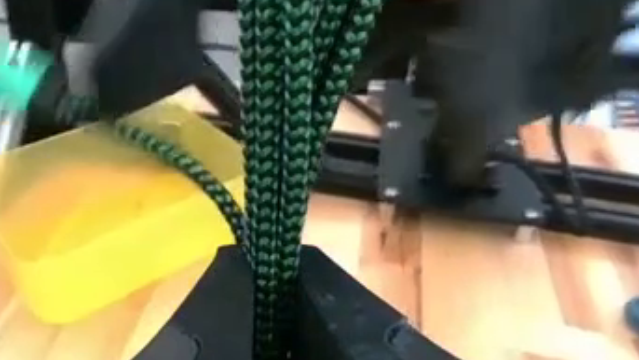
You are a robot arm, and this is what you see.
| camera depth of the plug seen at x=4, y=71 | 46.2 cm |
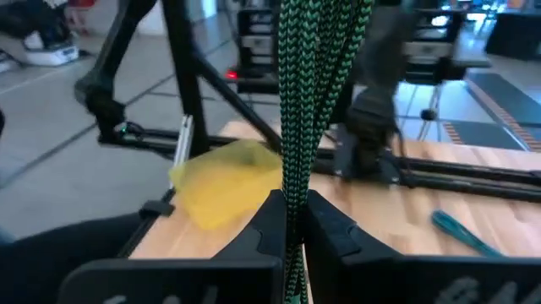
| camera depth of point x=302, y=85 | 7.9 cm |
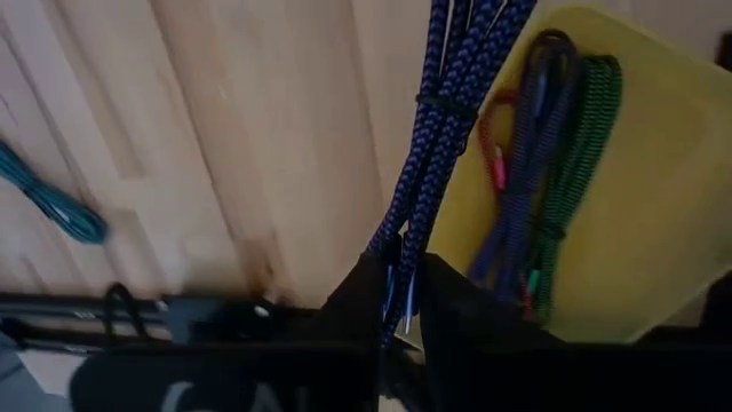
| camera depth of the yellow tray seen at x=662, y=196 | 22.1 cm |
